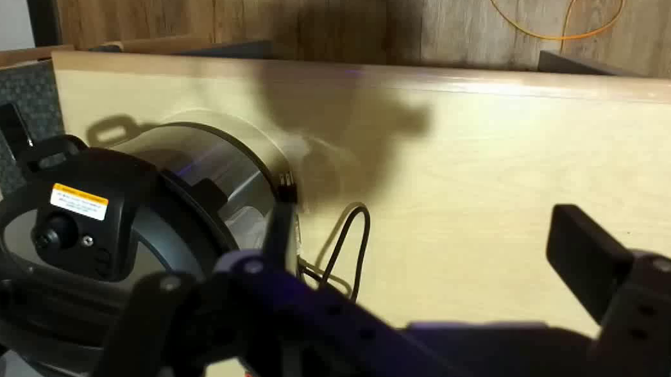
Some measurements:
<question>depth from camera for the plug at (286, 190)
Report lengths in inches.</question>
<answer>approx. 25.8 inches</answer>
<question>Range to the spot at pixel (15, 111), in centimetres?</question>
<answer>approx. 108.6 centimetres</answer>
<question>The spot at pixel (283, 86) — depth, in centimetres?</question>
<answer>approx. 62.6 centimetres</answer>
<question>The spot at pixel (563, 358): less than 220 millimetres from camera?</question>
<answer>yep</answer>
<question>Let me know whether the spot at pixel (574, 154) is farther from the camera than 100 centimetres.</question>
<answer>nope</answer>
